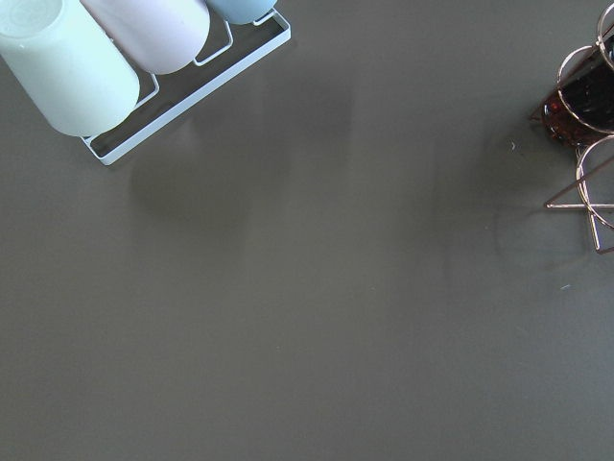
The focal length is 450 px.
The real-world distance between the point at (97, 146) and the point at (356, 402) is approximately 12.9in.
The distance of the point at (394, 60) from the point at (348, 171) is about 5.1in.
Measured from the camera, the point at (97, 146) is 16.6in away.
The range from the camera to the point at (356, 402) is 14.1in.
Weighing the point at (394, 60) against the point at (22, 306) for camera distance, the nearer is the point at (22, 306).
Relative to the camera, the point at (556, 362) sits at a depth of 14.5in.
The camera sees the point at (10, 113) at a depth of 17.0in.
